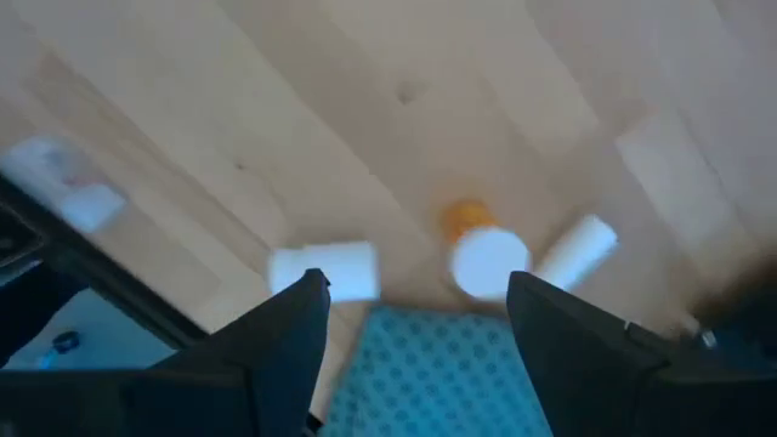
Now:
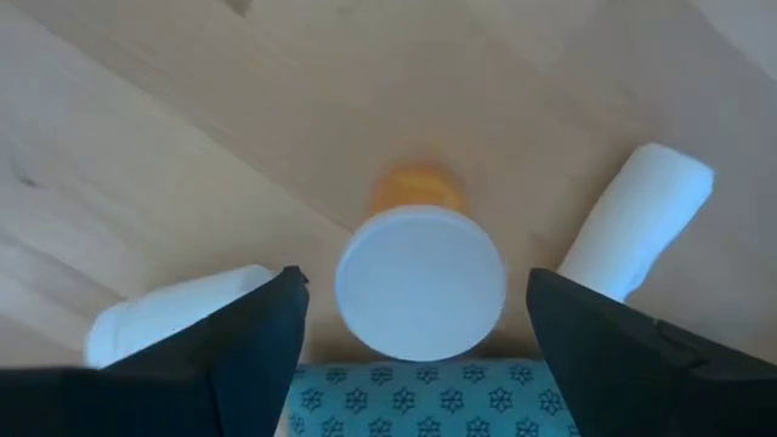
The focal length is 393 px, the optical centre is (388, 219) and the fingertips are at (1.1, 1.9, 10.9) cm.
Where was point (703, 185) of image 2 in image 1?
[610, 240]
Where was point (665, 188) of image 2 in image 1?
[593, 238]
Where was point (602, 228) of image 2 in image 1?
[560, 252]
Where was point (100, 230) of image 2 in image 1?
[272, 203]
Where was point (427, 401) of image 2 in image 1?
[454, 333]
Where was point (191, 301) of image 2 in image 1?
[338, 257]
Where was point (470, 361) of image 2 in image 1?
[476, 315]
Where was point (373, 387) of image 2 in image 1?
[424, 322]
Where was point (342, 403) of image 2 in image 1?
[407, 329]
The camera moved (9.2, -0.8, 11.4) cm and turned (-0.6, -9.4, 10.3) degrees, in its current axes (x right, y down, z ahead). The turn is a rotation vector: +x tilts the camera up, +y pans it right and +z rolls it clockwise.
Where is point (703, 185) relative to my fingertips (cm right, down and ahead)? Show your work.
In image 1: (610, 240)
Lens distortion: small
With the camera's turn undone = (610, 240) rotated by (0.6, 9.4, -10.3) degrees = (704, 187)
Shift in y = 187 - 185 = 2 px, too small to triangulate
Estimated depth ≈ 13.1 cm
Right of the camera ≈ 10.7 cm
Down from the camera ≈ -1.2 cm
Offset = (right, down, depth) - fingertips = (10.7, -1.2, 13.1) - (1.1, 1.9, 10.9) = (9.6, -3.1, 2.2) cm
Would closing now pinch that exact spot? no
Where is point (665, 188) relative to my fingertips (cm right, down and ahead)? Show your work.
In image 1: (593, 238)
Lens distortion: small
With the camera's turn undone = (593, 238) rotated by (0.6, 9.4, -10.3) degrees = (683, 189)
Shift in x = 683 - 665 = 18 px
Pixels from centre = 683 - 388 = 295 px
Depth = (focal length × move right - pixels from centre × move ahead) / shift = (393 × 9.2 - 295 × 11.4) / 18 = (3615.6 - 3363) / 18 = 252.6 / 18 = 14.0 cm
Right of the camera ≈ 10.0 cm
Down from the camera ≈ -1.1 cm
Offset = (right, down, depth) - fingertips = (10.0, -1.1, 14.0) - (1.1, 1.9, 10.9) = (8.9, -3.0, 3.1) cm
Would closing now pinch that exact spot? no
